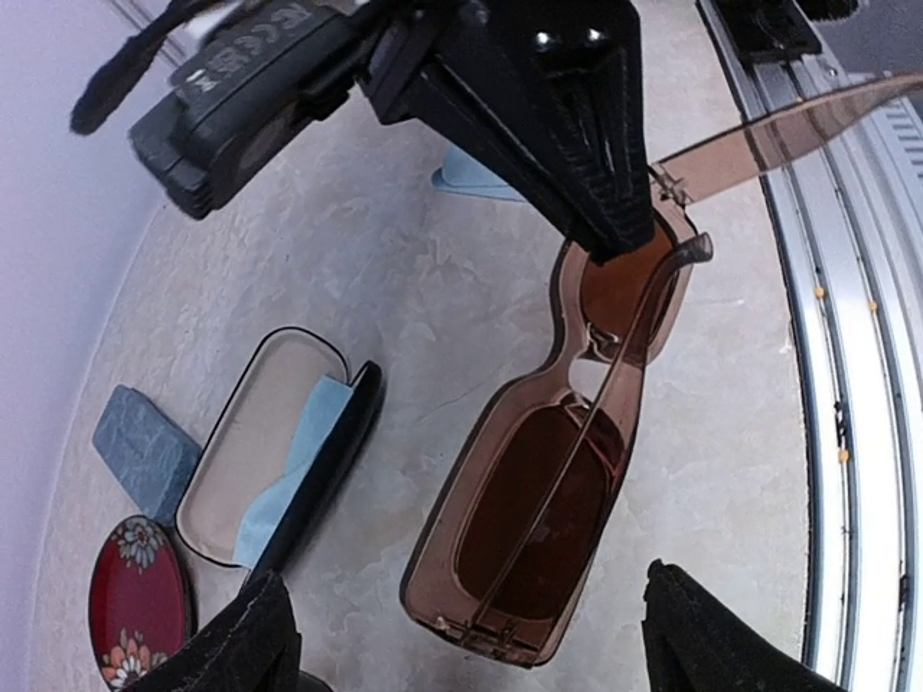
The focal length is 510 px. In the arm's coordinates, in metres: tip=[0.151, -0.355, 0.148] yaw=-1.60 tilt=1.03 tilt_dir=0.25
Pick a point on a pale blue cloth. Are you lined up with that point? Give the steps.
Pale blue cloth: pixel (463, 176)
Where the gripper would land if lowered vertically: (475, 599)
Offset right in the picture ~ -0.058 m
Offset up in the picture ~ 0.282 m
Picture right, in the arm's axes = (cos(yaw), sin(yaw)) = (cos(-1.60), sin(-1.60)) = (-0.029, -1.000)
Picture up, in the arm's axes = (-sin(yaw), cos(yaw)) = (1.000, -0.029)
Move = offset right * picture right + offset up * picture up = -0.058 * (-0.029, -1.000) + 0.282 * (1.000, -0.029) = (0.284, 0.050) m
Goal = tip + move = (0.151, -0.355) + (0.284, 0.050) = (0.435, -0.305) m
Distance to move = sqrt(0.284**2 + 0.050**2) = 0.288 m
Lined up (within 0.02 m)? 0.288 >= 0.02, so no
